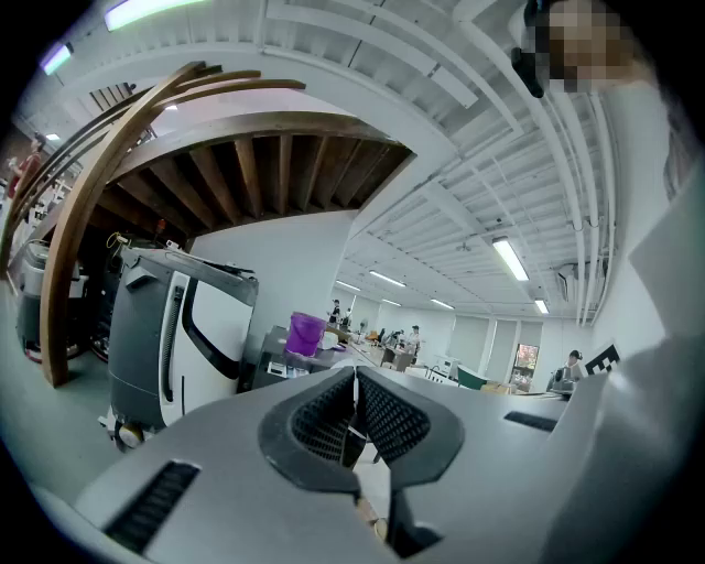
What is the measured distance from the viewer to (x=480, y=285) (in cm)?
332.5

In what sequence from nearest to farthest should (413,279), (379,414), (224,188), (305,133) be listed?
(379,414), (305,133), (224,188), (413,279)

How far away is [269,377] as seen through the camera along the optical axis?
47.9 cm

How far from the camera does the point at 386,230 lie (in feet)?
9.137

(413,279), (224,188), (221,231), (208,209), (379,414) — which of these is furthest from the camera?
(413,279)

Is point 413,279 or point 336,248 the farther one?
point 413,279

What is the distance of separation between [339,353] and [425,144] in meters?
1.555

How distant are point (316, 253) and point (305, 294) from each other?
53.1cm

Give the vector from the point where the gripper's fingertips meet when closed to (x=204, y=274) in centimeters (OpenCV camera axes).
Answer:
(-63.1, -9.2, 46.0)

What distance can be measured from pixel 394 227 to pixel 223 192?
92.13 inches

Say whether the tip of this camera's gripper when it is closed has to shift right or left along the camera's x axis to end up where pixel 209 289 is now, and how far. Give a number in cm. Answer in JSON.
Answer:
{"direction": "left", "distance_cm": 60.1}

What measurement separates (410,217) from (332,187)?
1207 millimetres

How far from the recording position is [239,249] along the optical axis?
168.0 centimetres

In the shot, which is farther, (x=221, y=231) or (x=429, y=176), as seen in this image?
(x=221, y=231)

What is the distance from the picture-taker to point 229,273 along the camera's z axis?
0.704 meters

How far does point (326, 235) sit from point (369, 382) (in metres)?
2.167

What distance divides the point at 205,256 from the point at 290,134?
1569mm

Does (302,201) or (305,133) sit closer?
(305,133)

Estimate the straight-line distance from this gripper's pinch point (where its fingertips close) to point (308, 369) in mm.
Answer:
615

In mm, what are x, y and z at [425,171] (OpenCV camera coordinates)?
(640, -972, 1199)

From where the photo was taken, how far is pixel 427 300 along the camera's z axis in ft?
17.218

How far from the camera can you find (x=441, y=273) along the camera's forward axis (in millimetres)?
3595

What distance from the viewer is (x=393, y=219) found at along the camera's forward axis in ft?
7.863

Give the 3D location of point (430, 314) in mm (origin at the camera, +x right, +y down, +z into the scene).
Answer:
(2920, 1134, 5773)

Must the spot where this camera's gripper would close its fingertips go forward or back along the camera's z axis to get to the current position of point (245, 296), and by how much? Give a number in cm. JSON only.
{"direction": "forward", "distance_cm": 59.7}

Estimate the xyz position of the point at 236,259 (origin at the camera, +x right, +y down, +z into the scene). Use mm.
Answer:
(-1310, -281, 1665)

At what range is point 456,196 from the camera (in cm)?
155.7
